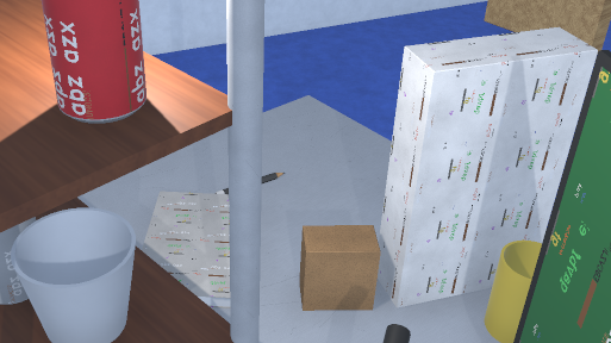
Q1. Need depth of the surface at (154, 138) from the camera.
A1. 38.9 centimeters

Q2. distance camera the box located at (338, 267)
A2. 82.0 centimeters

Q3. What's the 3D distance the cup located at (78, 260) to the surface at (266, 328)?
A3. 33.2 centimeters

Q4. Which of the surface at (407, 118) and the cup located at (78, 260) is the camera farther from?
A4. The surface at (407, 118)

